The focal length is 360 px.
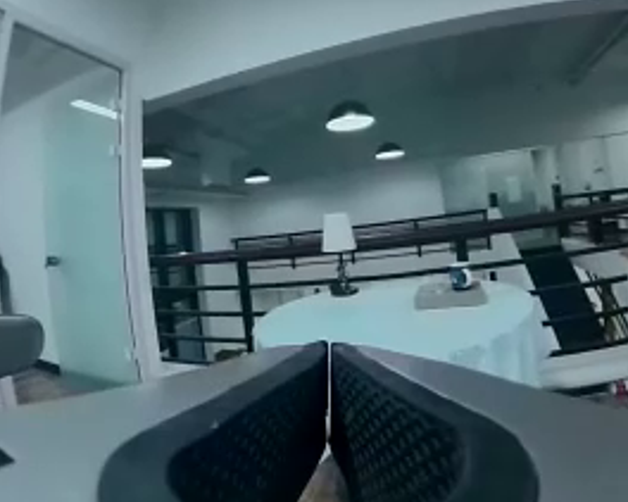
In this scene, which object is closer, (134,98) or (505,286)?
(505,286)

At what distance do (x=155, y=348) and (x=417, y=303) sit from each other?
1869mm

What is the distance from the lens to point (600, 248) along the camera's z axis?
5.254 ft

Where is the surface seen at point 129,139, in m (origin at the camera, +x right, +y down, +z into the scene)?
(-1.254, -0.711, 2.206)

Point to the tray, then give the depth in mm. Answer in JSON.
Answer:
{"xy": [453, 296], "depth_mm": 1176}

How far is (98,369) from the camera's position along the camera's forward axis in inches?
92.99

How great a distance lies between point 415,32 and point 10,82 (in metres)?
2.36

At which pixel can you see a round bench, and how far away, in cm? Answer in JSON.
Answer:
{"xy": [488, 334], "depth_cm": 88.0}

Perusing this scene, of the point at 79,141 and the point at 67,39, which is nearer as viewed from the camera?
the point at 67,39

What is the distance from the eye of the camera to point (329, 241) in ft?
5.25

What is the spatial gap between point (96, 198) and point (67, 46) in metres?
1.00

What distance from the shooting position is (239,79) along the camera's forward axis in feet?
7.06

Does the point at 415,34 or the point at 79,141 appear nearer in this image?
the point at 415,34

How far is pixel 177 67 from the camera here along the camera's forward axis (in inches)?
87.58

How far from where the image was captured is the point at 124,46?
213.1 centimetres

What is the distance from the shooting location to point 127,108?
2.17 meters

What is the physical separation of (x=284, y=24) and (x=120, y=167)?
55.47 inches

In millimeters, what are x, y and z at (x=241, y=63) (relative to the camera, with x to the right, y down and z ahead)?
(-474, -1166, 2041)

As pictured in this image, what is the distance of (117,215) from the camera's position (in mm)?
2196
